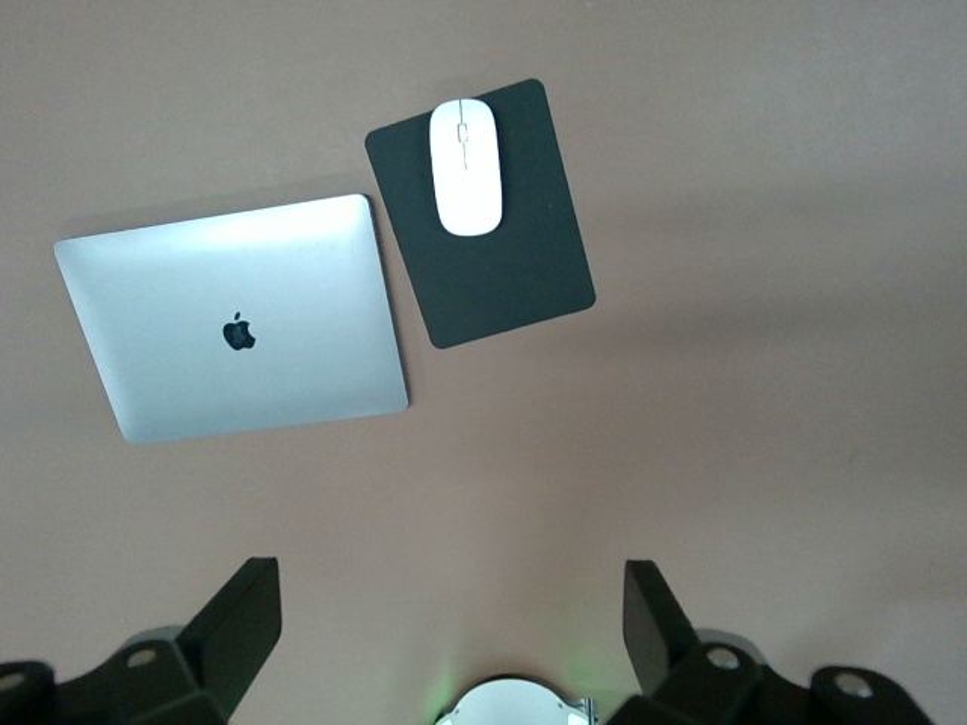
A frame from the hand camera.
- Quick one: fingertip distance to the white mouse at (464, 154)?
A: 4.4 centimetres
B: 9.3 centimetres
C: 19.7 centimetres
D: 41.6 centimetres
- D
